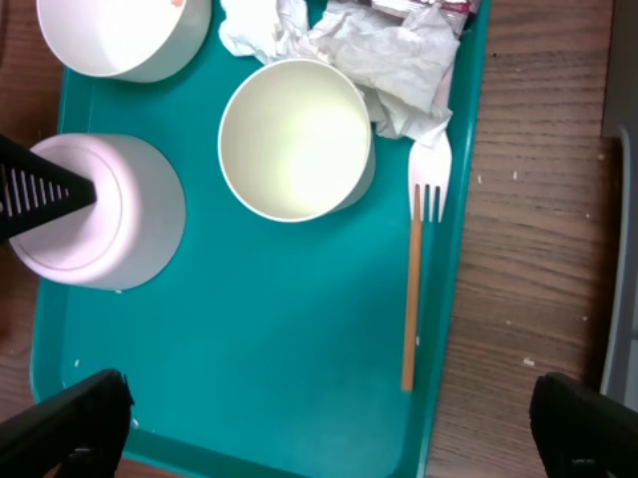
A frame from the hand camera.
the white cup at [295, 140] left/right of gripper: Left
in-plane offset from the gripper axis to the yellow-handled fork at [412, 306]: Right by 5.1 cm, down by 8.0 cm
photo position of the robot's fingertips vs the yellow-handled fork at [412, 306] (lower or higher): Lower
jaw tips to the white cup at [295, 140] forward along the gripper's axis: 19.1 cm
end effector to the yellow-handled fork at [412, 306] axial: 15.7 cm
